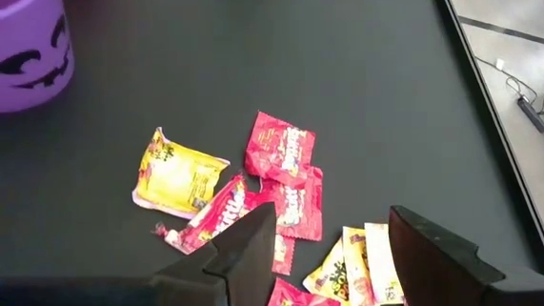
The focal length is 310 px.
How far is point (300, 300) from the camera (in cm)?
29.5
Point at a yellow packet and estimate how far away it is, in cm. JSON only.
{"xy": [178, 175], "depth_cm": 28.6}
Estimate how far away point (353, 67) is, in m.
0.45
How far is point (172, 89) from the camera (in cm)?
33.2
